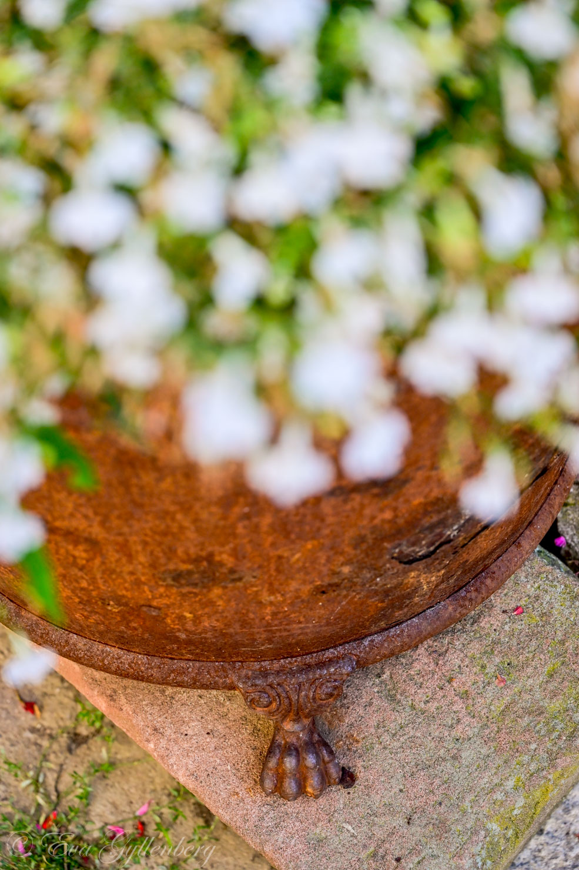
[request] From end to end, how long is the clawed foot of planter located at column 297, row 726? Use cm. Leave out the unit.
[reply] 10.3
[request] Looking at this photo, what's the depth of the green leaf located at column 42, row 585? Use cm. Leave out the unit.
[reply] 51.3
